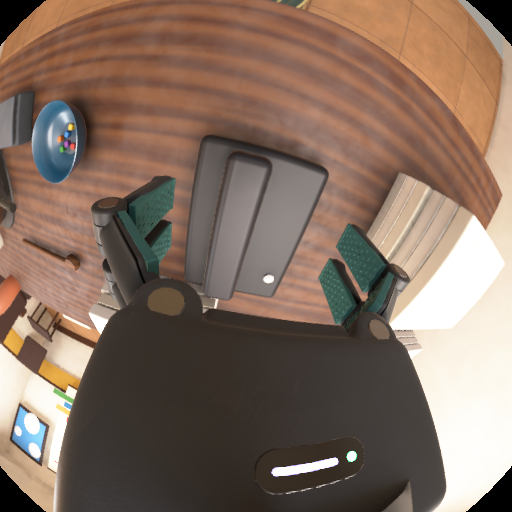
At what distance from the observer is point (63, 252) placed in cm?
36.3

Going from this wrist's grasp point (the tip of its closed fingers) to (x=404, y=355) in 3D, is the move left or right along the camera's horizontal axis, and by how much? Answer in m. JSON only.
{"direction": "right", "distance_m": 0.039}

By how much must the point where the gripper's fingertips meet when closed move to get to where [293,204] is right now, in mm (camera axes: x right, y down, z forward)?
(51, -57, 139)

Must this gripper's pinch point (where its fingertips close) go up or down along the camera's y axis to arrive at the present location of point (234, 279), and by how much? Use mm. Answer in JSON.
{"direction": "down", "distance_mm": 51}

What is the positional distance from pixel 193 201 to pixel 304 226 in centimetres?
16.5

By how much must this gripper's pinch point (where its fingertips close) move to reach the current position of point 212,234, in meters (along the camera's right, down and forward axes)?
(-0.058, -0.014, 0.132)

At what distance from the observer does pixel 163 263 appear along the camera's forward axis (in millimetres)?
385

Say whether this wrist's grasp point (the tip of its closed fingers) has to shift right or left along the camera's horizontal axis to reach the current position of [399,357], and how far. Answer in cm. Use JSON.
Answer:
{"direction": "right", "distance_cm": 3.7}

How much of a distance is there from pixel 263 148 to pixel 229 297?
0.772 feet

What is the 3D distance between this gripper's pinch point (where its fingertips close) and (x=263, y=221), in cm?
15.9

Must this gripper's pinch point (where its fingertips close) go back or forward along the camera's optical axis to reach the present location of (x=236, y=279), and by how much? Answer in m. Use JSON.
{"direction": "forward", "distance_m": 0.178}

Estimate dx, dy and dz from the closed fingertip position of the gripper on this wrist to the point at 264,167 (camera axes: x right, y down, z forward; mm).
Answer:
(9, -83, 77)

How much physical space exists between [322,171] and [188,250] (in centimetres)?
23.6

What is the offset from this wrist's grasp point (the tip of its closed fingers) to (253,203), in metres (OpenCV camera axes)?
(-0.004, -0.047, 0.102)

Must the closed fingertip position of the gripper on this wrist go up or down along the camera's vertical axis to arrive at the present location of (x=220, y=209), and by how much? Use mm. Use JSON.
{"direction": "up", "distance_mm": 42}

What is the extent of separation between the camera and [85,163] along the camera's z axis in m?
0.245

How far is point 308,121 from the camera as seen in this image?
234 millimetres

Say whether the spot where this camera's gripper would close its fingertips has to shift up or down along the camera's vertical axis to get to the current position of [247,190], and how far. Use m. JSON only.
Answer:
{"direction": "up", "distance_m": 0.060}

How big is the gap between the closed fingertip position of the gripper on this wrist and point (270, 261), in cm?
20.1

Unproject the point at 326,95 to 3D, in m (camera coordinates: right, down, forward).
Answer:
(0.100, -0.229, 0.207)
